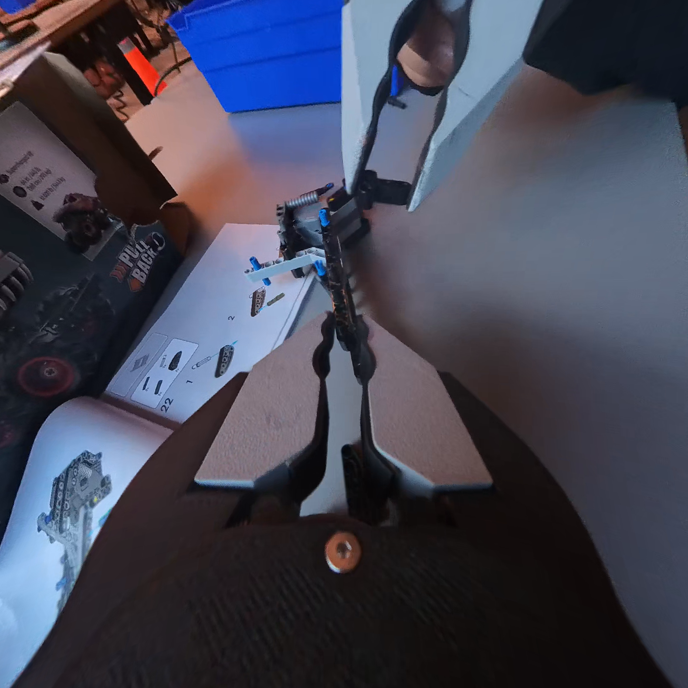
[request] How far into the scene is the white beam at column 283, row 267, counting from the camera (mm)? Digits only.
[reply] 203
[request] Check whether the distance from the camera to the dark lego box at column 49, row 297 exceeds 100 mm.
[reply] Yes
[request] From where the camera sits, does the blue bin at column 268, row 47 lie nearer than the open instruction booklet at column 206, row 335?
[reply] No
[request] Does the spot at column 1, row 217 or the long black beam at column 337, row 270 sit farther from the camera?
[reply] spot at column 1, row 217
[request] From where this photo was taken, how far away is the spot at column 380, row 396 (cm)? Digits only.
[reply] 8.6
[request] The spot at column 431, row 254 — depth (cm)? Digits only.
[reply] 21.8
